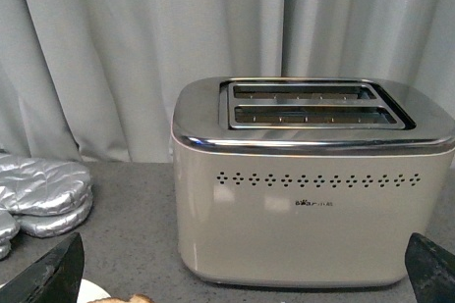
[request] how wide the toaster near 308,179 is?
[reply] About 23.7 centimetres
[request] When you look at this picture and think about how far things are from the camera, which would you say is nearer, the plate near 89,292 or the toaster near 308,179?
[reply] The toaster
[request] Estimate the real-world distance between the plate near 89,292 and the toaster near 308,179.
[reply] About 24.6 centimetres
